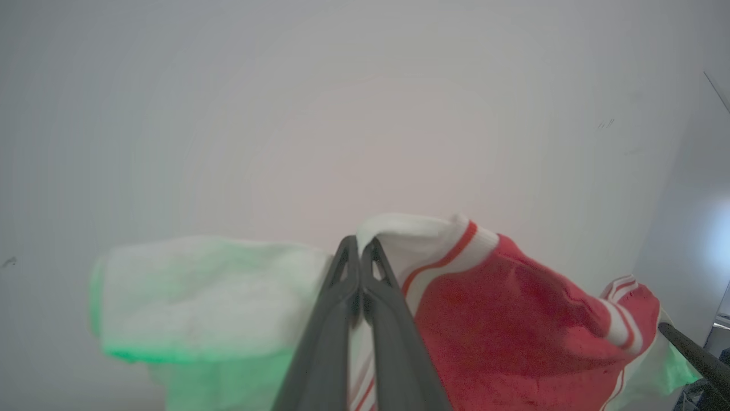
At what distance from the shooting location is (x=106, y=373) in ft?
0.589

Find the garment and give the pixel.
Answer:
[513,325]

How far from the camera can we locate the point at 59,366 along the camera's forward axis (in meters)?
0.166
